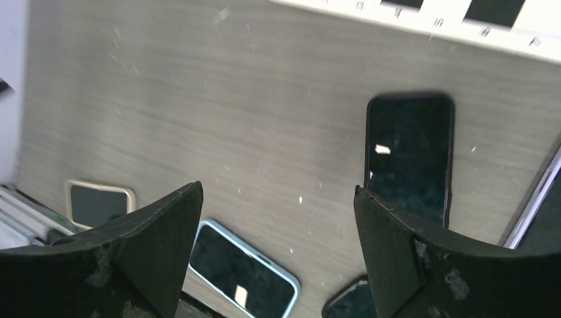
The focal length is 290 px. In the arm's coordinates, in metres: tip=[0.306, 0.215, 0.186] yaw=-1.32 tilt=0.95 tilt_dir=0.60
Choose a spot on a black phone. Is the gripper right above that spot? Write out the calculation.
Black phone: at (351, 304)
Going straight down, the gripper lands at: (348, 174)
Error right in the image ~ 0.005 m
Error up in the image ~ -0.139 m
Image right, in the arm's axes = (cos(yaw), sin(yaw)) = (cos(-1.32), sin(-1.32)) = (0.248, -0.969)
Image up, in the arm's axes = (-sin(yaw), cos(yaw)) = (0.969, 0.248)
Move = error right * image right + error up * image up = 0.005 * (0.248, -0.969) + (-0.139) * (0.969, 0.248) = (-0.133, -0.039) m
Target = tip + move = (0.306, 0.215) + (-0.133, -0.039) = (0.173, 0.176) m
Length of the move = sqrt((-0.133)**2 + (-0.039)**2) = 0.139 m
Lined up (within 0.02 m)? 0.139 >= 0.02, so no
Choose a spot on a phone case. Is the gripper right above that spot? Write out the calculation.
Phone case: at (209, 222)
Going straight down, the gripper lands at: (348, 174)
Error right in the image ~ -0.178 m
Error up in the image ~ -0.068 m
Image right, in the arm's axes = (cos(yaw), sin(yaw)) = (cos(-1.32), sin(-1.32)) = (0.248, -0.969)
Image up, in the arm's axes = (-sin(yaw), cos(yaw)) = (0.969, 0.248)
Move = error right * image right + error up * image up = -0.178 * (0.248, -0.969) + (-0.068) * (0.969, 0.248) = (-0.110, 0.156) m
Target = tip + move = (0.306, 0.215) + (-0.110, 0.156) = (0.196, 0.371) m
Length of the move = sqrt((-0.110)**2 + 0.156**2) = 0.191 m
Lined up (within 0.02 m)? 0.191 >= 0.02, so no
